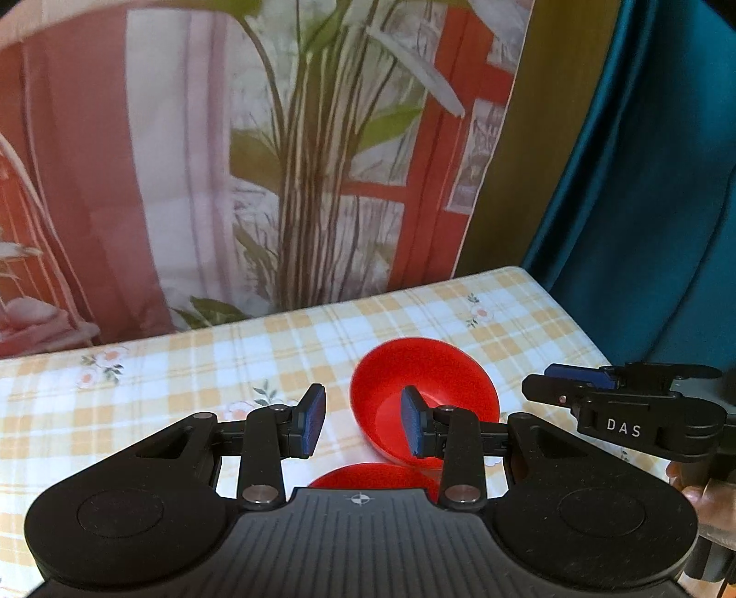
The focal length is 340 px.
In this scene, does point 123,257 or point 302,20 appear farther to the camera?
point 123,257

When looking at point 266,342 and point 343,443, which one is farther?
point 266,342

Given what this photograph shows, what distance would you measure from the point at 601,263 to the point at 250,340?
19.18 inches

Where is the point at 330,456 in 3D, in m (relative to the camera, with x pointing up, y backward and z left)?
(-0.119, -0.261, 0.025)

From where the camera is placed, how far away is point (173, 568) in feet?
0.117

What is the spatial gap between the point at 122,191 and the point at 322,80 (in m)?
0.220

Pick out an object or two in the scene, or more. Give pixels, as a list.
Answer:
- deep red bowl (423, 391)

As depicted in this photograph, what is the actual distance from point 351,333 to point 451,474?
0.985 ft

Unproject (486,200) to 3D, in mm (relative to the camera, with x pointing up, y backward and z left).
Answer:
(154, -444, -178)

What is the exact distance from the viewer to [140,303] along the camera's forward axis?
36.9cm

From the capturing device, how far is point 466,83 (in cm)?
29.9

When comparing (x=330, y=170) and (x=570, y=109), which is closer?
(x=330, y=170)

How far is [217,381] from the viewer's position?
0.971 ft

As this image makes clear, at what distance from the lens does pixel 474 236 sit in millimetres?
483

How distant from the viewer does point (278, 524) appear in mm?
51

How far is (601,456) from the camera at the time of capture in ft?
0.203

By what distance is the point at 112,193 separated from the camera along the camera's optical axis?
262mm

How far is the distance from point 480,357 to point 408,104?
0.917ft
